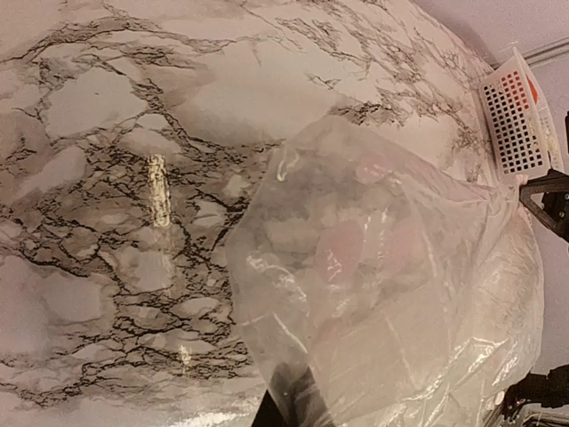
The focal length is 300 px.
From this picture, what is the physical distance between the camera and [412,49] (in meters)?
0.325

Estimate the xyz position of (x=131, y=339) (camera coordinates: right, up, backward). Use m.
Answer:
(-0.082, -0.062, -0.131)

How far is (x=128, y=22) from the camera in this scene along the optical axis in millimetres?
143

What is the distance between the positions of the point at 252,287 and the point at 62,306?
105 mm

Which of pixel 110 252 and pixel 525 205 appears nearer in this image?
pixel 110 252

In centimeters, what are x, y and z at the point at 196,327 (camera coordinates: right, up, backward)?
(-5.1, -5.9, -15.1)

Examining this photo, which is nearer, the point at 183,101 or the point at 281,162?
the point at 183,101

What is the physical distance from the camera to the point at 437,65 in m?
0.360

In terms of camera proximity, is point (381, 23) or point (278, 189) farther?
point (381, 23)

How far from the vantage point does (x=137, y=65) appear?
0.146m

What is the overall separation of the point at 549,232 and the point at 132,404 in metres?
0.865

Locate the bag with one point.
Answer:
(400,294)

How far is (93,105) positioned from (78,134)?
19 mm

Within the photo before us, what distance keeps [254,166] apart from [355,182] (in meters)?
0.076

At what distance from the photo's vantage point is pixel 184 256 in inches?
6.03

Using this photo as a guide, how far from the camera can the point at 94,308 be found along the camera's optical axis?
123 millimetres

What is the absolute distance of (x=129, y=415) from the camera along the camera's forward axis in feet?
0.400

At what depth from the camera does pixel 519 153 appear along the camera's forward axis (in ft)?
1.235
